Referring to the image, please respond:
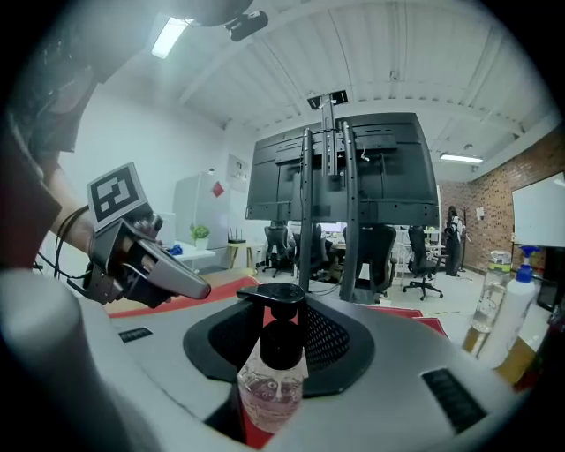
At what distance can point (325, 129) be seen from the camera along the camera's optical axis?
0.646 metres

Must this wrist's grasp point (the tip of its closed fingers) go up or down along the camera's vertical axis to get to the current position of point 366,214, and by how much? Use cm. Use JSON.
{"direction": "up", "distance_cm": 10.6}

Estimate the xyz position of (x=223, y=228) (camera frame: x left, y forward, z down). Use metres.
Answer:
(0.773, 1.679, 0.033)

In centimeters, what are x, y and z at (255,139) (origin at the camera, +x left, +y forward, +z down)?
(58.2, 258.5, -186.9)

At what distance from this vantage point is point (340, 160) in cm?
63.3

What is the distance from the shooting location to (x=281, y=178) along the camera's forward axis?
0.890 meters

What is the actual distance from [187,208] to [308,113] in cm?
248.0

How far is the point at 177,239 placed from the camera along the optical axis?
1375 mm

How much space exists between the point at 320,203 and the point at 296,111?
234.6cm

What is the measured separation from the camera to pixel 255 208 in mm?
968

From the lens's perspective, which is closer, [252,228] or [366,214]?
[366,214]

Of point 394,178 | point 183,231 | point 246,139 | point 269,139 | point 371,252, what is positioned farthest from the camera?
point 246,139

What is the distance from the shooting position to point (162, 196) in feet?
4.623

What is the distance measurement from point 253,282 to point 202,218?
3.965 ft

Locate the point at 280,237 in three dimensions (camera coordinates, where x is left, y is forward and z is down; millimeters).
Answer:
(41, 2637, 226)

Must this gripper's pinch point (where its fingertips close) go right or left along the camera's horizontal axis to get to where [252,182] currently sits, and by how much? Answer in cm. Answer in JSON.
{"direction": "left", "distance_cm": 23.0}

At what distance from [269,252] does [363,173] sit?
2.360 meters

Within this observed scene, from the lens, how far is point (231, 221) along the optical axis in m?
2.245

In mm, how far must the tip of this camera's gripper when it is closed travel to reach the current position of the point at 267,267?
3095

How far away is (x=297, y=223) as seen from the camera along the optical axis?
6.441ft

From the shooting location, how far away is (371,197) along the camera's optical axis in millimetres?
594

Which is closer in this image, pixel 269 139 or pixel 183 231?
pixel 269 139

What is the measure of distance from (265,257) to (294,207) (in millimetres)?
2699

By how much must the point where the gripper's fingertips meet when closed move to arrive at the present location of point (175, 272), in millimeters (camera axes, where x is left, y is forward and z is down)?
(121, 23, 3)

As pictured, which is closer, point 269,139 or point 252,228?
point 269,139

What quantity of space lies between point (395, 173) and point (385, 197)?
14.6cm

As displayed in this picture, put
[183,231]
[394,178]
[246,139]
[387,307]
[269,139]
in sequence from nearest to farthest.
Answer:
1. [387,307]
2. [394,178]
3. [269,139]
4. [183,231]
5. [246,139]
